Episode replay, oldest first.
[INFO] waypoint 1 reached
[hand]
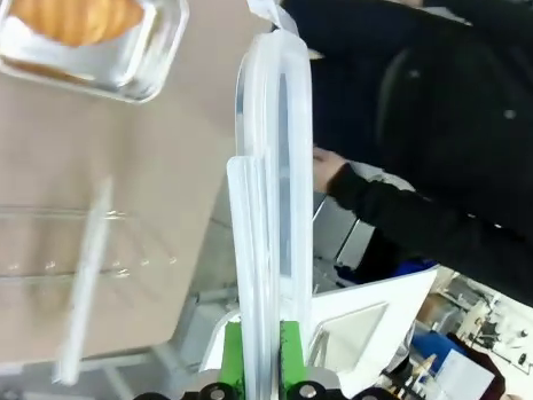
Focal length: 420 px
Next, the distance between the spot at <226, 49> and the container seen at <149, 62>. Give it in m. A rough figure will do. 0.11 metres.
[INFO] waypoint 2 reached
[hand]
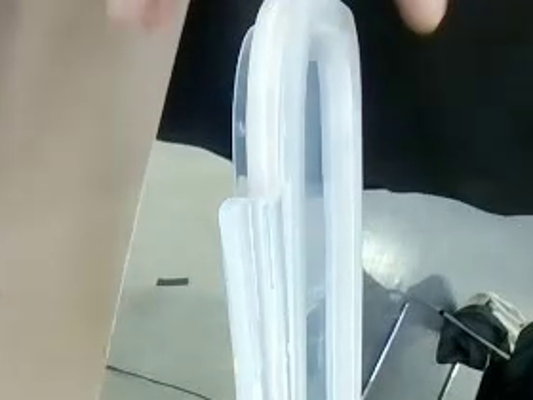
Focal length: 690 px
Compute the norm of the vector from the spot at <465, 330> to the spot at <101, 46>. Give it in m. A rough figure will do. 1.78 metres.
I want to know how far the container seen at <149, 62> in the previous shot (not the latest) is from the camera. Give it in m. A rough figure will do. 0.45 metres.
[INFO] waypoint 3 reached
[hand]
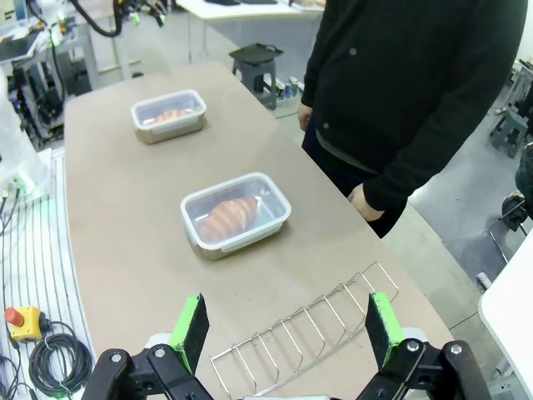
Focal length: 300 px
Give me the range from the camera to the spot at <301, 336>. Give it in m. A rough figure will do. 0.47 metres.
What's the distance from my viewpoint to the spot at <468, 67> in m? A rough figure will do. 0.41 metres.
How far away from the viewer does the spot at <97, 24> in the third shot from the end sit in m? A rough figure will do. 0.35 metres.
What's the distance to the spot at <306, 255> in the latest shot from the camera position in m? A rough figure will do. 0.57 metres.
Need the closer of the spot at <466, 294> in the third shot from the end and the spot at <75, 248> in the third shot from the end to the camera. The spot at <75, 248> in the third shot from the end.
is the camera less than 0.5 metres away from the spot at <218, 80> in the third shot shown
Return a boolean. False
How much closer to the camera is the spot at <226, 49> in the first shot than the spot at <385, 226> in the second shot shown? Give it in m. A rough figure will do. 1.52 metres.
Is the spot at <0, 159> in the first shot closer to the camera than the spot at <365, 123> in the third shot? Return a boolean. True
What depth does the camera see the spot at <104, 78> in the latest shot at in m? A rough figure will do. 2.67 metres.
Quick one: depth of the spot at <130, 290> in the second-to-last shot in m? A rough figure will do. 1.55 metres.
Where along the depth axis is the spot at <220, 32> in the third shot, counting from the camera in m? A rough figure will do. 3.48 metres.
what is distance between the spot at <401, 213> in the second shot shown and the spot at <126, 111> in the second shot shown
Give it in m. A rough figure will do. 1.68 metres.
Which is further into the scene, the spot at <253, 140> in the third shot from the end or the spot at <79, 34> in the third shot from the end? The spot at <79, 34> in the third shot from the end.
